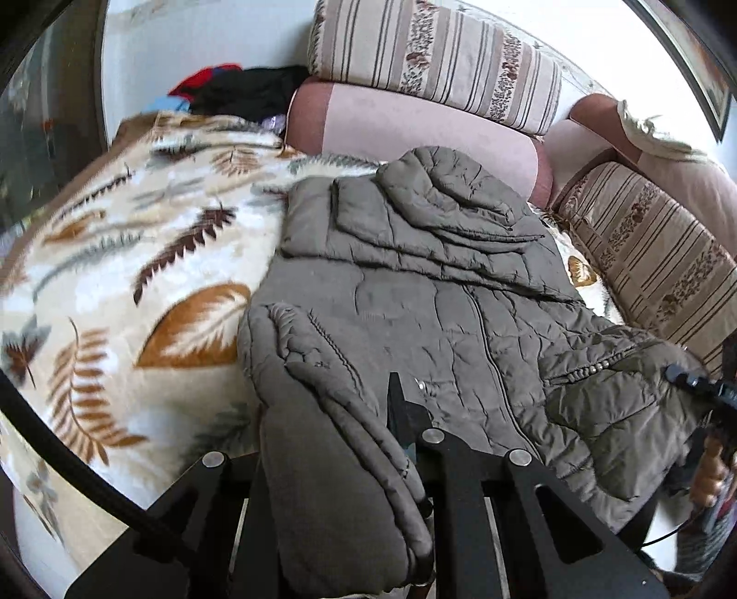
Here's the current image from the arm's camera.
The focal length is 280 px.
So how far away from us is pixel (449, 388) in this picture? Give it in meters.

Relative to the camera, pixel (449, 388) sits at a depth of 0.252 meters.

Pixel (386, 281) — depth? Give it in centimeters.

The camera is separated from pixel (386, 281) by 32.7 centimeters.

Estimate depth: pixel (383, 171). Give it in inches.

The camera sees pixel (383, 171) at a depth of 15.4 inches.

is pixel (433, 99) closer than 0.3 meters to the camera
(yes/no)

No.

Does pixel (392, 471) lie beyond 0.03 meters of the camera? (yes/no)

Yes.

